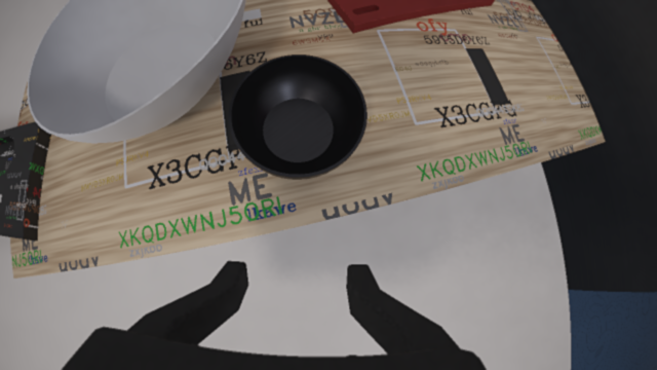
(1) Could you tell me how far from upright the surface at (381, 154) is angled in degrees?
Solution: 90
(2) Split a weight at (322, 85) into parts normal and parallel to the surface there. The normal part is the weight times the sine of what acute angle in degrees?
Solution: 38
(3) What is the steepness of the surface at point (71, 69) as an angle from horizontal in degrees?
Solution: 64
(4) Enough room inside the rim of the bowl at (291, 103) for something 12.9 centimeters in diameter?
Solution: nope
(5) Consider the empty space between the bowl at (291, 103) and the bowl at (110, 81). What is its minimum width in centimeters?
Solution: 1.5
